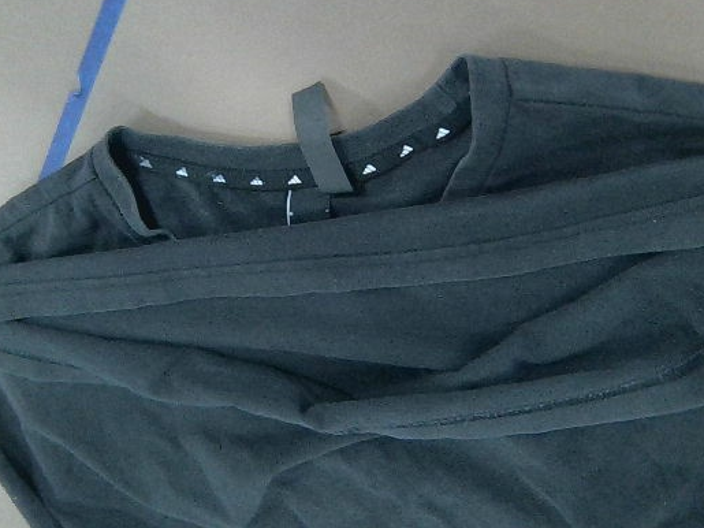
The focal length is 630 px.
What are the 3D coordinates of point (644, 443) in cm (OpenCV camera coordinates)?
(15.1, 9.3, 32.9)

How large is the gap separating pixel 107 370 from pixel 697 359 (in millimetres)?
322

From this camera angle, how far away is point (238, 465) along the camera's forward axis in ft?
1.312

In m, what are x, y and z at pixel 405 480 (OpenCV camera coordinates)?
(0.032, 0.130, 0.381)

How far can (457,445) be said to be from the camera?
0.356 m

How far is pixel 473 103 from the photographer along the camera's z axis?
0.273 meters

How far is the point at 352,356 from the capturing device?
1.137 feet

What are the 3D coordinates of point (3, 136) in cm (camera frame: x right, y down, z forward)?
(-19.0, -7.0, 33.9)

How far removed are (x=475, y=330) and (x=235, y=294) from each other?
129 millimetres

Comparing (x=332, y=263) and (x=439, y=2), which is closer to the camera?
(x=439, y=2)

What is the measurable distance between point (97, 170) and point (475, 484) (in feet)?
0.889

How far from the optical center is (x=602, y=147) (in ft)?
0.914

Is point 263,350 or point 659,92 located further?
point 263,350

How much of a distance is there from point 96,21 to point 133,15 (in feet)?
0.065

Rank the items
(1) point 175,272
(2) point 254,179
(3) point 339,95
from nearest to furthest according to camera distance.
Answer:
(3) point 339,95 < (2) point 254,179 < (1) point 175,272

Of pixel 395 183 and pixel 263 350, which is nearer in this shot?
pixel 395 183

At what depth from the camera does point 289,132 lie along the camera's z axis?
0.307 meters

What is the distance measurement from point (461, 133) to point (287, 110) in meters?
0.083

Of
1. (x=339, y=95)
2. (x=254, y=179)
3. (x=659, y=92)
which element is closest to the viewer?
(x=659, y=92)

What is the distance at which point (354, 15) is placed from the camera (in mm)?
278

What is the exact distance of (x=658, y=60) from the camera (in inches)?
10.35

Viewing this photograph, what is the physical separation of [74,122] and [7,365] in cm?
17.7

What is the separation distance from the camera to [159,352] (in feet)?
1.214
